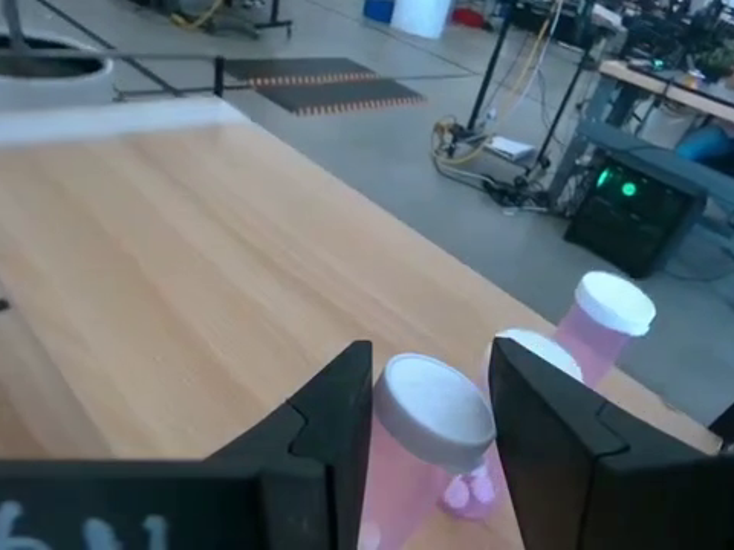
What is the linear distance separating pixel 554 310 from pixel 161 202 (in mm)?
1979

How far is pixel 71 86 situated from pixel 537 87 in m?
3.947

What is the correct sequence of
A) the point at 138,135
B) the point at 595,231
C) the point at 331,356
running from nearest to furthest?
the point at 331,356
the point at 138,135
the point at 595,231

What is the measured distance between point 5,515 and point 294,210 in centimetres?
26.9

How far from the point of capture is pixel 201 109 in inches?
15.41

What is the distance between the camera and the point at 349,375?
3.37 inches

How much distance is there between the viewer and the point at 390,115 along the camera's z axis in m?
3.537

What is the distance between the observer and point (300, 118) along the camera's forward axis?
10.307ft

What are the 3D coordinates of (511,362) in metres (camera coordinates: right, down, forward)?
(0.027, 0.016, 0.090)

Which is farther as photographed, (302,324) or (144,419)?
(302,324)

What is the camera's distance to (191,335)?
0.200m

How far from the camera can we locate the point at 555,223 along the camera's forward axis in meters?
2.726

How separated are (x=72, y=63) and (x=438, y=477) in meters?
0.503

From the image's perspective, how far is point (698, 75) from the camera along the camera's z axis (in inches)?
101.96

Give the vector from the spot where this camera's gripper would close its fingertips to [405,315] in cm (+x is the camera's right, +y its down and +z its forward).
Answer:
(0.6, 0.1, 13.1)

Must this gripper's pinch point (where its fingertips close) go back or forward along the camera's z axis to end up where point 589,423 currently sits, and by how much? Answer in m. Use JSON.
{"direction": "back", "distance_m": 0.042}

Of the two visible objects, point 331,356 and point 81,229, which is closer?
point 331,356

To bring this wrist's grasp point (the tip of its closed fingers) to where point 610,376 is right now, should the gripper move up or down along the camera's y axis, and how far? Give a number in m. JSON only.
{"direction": "down", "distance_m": 0.030}

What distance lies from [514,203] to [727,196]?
100.4cm

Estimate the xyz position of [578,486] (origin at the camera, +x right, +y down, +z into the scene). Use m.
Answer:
(0.028, 0.028, 0.065)

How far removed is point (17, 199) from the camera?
0.808 ft

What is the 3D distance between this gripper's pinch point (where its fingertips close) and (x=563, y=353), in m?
0.056

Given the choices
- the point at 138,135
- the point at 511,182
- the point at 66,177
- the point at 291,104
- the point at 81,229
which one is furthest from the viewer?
the point at 291,104

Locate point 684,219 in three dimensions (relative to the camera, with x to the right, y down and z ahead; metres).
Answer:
(1.492, -0.263, 2.266)

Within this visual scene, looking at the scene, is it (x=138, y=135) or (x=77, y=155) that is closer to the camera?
(x=77, y=155)

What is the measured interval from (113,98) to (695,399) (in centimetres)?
207.5

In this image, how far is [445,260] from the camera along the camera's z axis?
0.943 ft
